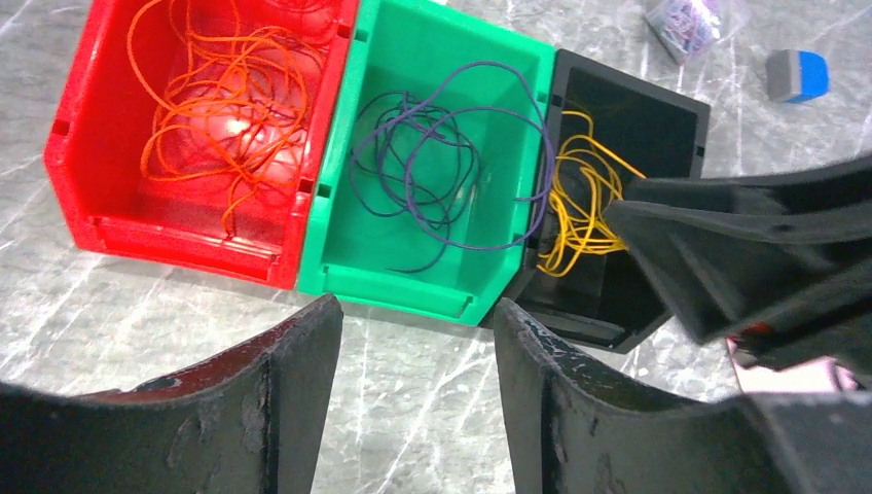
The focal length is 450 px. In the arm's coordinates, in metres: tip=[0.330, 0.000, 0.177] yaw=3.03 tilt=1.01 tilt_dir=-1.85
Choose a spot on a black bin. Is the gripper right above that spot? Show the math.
Black bin: pixel (597, 306)
Where the gripper would land: (370, 298)
Gap right in the picture ≈ 0.187 m
Gap up in the picture ≈ -0.004 m
Picture right, in the arm's axes = (cos(yaw), sin(yaw)) = (cos(3.03), sin(3.03)) = (-0.994, 0.111)
Picture up, in the arm's axes = (-sin(yaw), cos(yaw)) = (-0.111, -0.994)
Move = gap right * picture right + gap up * picture up = 0.187 * (-0.994, 0.111) + (-0.004) * (-0.111, -0.994) = (-0.185, 0.025) m
Target = tip + move = (0.330, 0.000) + (-0.185, 0.025) = (0.145, 0.025) m
Distance to move = sqrt((-0.185)^2 + 0.025^2) = 0.187 m
Lined up (within 0.02 m)? 0.187 >= 0.02, so no
